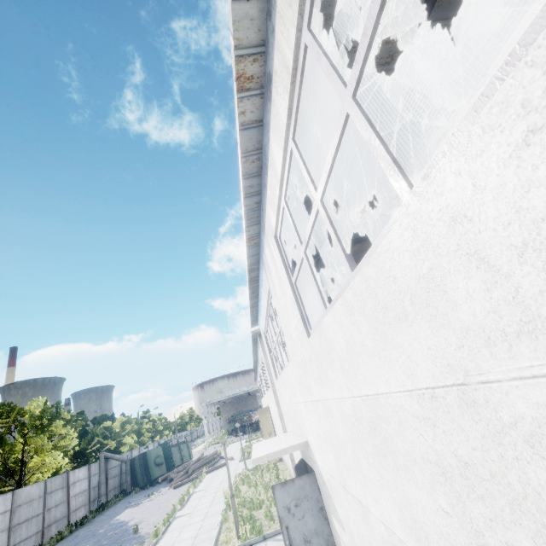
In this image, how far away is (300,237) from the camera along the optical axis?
4.05 m

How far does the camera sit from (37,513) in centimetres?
1827

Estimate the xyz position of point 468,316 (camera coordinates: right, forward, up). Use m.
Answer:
(0.96, 1.33, -0.21)

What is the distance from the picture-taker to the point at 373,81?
4.38 meters

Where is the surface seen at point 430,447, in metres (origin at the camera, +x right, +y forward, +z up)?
(1.09, 1.89, -1.21)

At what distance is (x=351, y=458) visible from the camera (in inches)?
146

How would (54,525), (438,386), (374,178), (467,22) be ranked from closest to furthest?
1. (438,386)
2. (467,22)
3. (374,178)
4. (54,525)

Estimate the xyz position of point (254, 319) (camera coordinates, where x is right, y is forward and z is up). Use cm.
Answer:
(-91, 1355, -231)

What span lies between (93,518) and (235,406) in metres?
58.3

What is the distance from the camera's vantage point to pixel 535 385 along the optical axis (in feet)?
3.60

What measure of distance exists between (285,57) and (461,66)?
3.98m

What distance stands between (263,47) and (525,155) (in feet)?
11.6

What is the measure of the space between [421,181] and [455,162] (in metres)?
0.30

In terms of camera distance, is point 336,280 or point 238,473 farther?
point 238,473

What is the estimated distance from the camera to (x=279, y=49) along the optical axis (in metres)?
2.95

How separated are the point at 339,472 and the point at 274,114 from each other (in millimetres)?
5590

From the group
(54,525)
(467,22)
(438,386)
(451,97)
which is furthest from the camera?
(54,525)

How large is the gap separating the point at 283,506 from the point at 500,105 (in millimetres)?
8814

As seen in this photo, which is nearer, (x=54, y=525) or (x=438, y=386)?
(x=438, y=386)

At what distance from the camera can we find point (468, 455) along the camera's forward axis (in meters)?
1.55

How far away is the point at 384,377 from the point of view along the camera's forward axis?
2.31m

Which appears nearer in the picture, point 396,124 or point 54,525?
point 396,124

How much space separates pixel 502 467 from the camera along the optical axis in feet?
4.41
